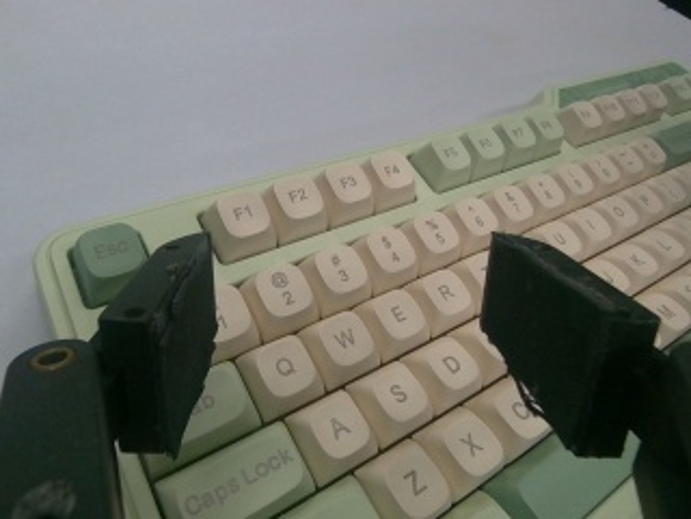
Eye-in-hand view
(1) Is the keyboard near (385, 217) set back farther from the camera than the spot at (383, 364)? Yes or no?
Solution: yes
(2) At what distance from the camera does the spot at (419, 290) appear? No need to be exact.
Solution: 14 centimeters
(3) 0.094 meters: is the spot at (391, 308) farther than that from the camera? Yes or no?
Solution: yes
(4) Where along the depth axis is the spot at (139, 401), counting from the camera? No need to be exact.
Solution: 7 centimeters
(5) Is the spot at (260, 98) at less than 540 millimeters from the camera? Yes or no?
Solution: yes
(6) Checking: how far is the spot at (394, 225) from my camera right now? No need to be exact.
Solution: 16 centimeters
